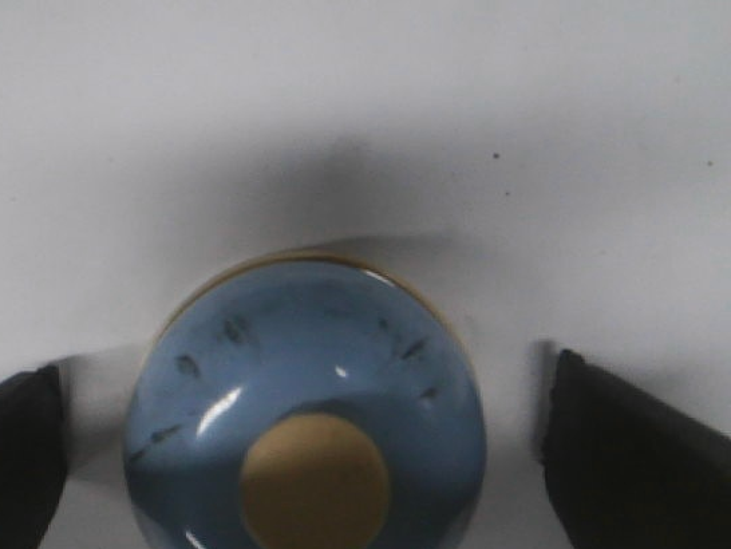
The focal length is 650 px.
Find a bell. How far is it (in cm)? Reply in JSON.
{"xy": [305, 437], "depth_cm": 8.8}
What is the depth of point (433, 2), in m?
0.133
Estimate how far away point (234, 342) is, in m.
0.097
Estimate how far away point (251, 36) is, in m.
0.132
